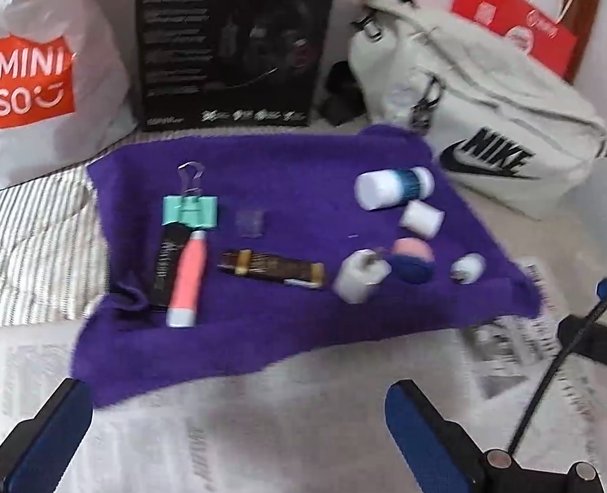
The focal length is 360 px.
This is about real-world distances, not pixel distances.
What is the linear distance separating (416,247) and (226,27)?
0.945 ft

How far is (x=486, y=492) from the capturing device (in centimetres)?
5.9

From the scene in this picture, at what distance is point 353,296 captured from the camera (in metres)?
0.266

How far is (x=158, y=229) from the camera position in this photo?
11.13 inches

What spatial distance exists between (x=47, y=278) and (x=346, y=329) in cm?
23.4

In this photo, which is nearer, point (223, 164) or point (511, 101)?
point (223, 164)

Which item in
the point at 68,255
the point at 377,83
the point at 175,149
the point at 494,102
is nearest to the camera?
the point at 68,255

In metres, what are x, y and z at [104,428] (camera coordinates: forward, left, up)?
(0.172, 0.117, -0.110)

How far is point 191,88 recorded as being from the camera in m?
0.366

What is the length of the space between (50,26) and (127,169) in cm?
15.0

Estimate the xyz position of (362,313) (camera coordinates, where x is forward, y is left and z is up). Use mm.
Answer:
(233, -40, -43)

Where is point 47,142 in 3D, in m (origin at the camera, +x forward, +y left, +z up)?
(0.272, 0.238, 0.107)

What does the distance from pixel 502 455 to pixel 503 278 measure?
0.249 m

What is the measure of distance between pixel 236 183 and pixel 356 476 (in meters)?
0.270

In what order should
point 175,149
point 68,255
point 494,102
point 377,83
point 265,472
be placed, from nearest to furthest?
point 265,472
point 68,255
point 175,149
point 494,102
point 377,83

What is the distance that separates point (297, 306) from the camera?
259 mm

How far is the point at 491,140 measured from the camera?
14.87 inches

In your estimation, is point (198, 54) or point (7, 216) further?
point (198, 54)

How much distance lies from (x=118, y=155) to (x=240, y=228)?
0.134 metres

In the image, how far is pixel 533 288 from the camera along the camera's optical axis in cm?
29.2

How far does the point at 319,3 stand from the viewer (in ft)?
1.090

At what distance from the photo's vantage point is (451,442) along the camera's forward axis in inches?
2.97

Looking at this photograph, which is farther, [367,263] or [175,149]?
[175,149]
